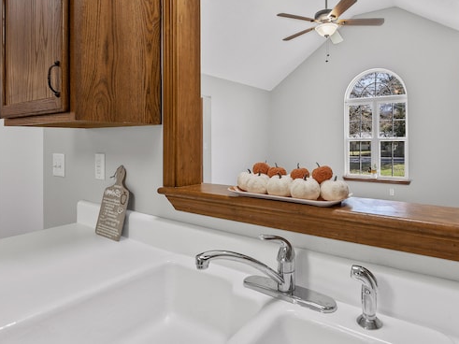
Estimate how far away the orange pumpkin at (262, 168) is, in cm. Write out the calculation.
Edge pixels: (251, 168), (269, 168)
Physical size ≈ 5.6 cm
Size in pixels = 269 - 251 = 18 px
Focal length ≈ 310 px
Depth = focal length · physical size / size in pixels = 310 · 5.6 / 18 = 96.4 cm
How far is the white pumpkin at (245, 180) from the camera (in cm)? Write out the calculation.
Edge pixels: (248, 169), (240, 190)
Physical size ≈ 6.7 cm
Size in pixels = √((248 - 240)² + (190 - 169)²) = 22 px
Depth = focal length · physical size / size in pixels = 310 · 6.7 / 22 = 94.4 cm
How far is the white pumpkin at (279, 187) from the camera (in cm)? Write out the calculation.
Edge pixels: (266, 185), (290, 185)
Physical size ≈ 6.4 cm
Size in pixels = 290 - 266 = 24 px
Depth = focal length · physical size / size in pixels = 310 · 6.4 / 24 = 82.7 cm
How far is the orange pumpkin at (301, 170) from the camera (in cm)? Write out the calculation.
Edge pixels: (290, 173), (309, 173)
Physical size ≈ 5.4 cm
Size in pixels = 309 - 290 = 19 px
Depth = focal length · physical size / size in pixels = 310 · 5.4 / 19 = 88.1 cm
